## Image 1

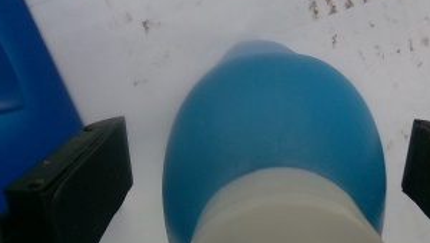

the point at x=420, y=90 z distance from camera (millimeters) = 192
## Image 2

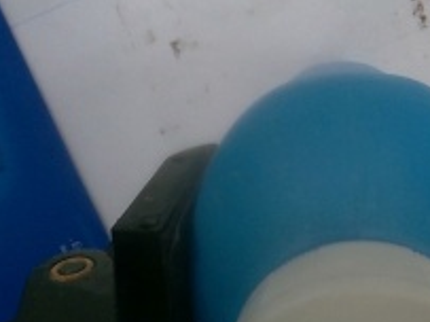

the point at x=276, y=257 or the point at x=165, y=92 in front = point at x=276, y=257
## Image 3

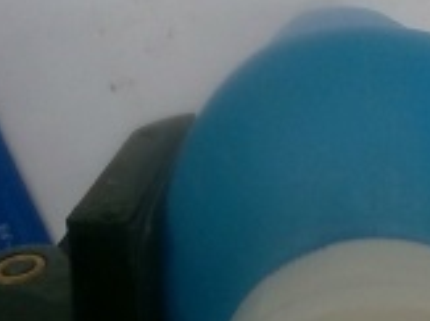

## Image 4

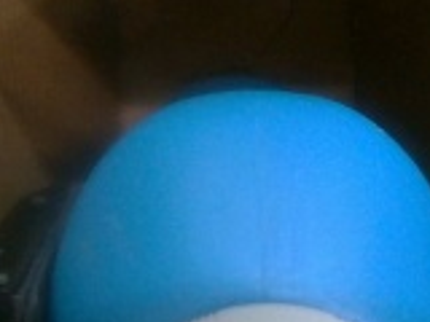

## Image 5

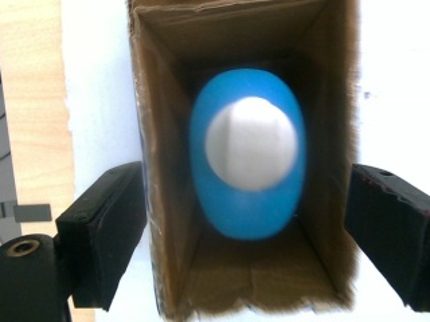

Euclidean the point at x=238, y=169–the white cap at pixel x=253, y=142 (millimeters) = 10
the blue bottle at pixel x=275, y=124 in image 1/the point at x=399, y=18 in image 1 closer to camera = blue bottle at pixel x=275, y=124 in image 1
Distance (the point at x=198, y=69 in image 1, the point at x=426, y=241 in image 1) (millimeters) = 204
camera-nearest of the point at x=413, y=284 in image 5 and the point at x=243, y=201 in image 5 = point at x=413, y=284 in image 5
